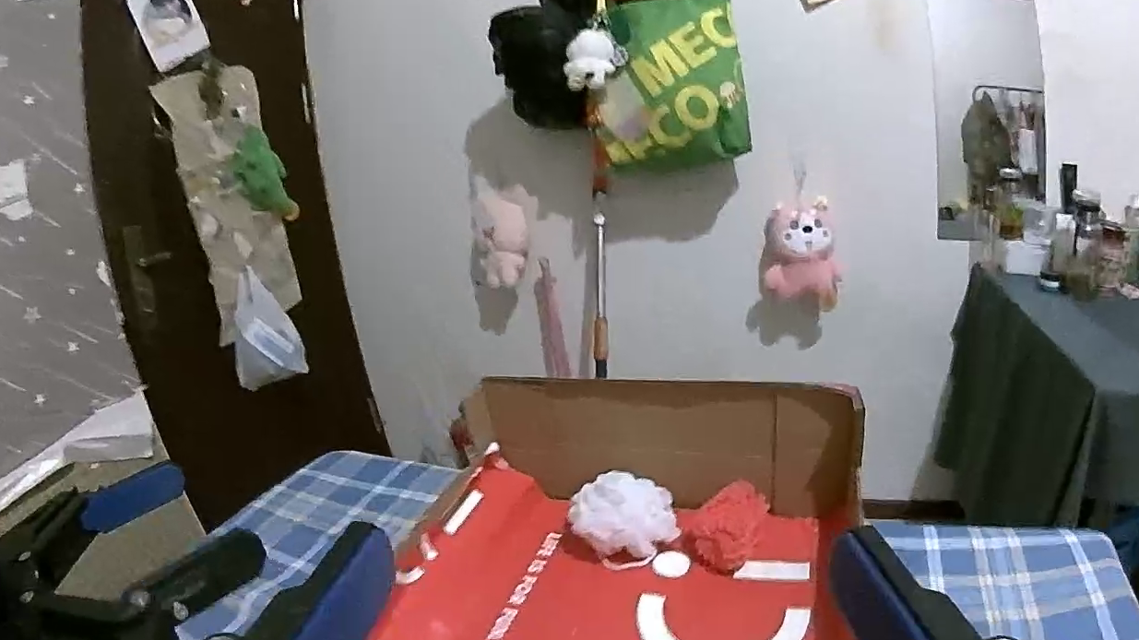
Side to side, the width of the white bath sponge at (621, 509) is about 3.5 inches.
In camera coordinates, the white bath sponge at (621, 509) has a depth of 18.0 inches.
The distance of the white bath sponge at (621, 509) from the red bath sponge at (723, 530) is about 3.4 inches.
